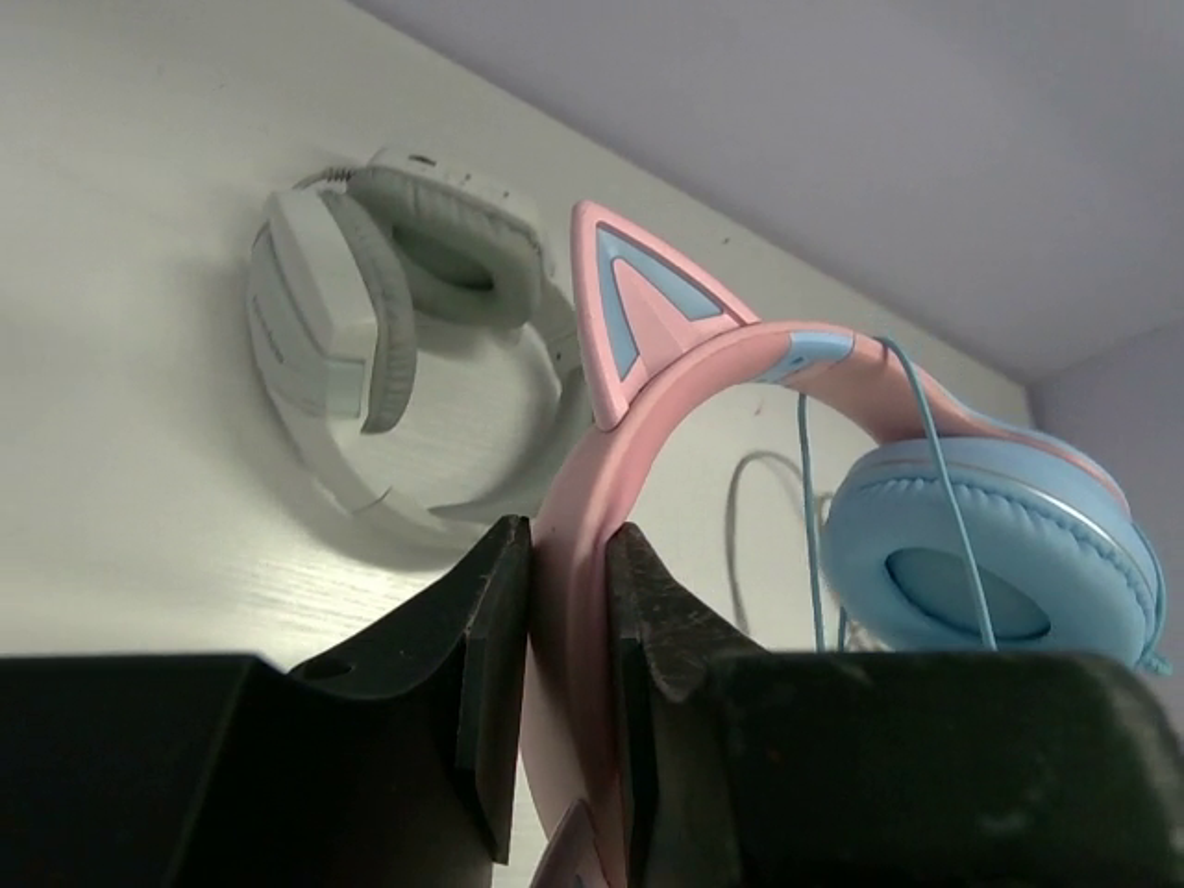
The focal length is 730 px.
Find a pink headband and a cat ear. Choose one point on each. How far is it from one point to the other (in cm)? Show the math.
Pink headband: pixel (668, 337), depth ≈ 16.0 cm
Cat ear: pixel (648, 304), depth ≈ 15.9 cm
Offset across the image ≈ 0.9 cm
Depth offset = 16.0 − 15.9 = 0.1 cm
Distance = √(offset across the image² + depth offset²) = √(0.9² + 0.1²) = 0.9 cm
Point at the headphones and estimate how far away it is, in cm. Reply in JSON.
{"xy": [413, 232], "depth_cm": 37.3}
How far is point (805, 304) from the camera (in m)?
0.664
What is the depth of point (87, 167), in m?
0.350
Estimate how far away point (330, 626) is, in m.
0.339
